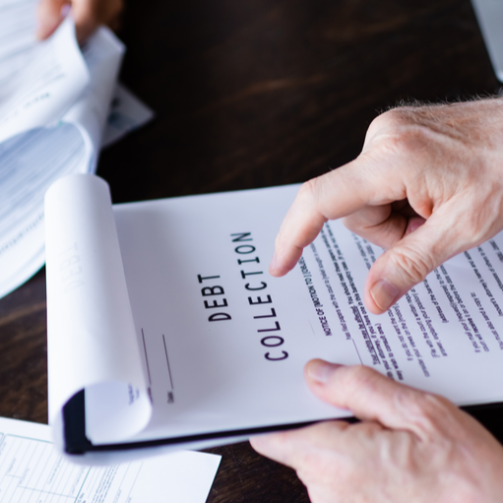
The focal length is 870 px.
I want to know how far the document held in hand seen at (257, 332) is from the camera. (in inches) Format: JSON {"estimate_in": 16.0}
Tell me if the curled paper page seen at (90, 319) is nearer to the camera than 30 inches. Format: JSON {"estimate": true}
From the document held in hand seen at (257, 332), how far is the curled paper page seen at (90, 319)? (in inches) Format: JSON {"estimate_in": 3.1}
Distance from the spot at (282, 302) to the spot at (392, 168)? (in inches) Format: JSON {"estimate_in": 3.2}
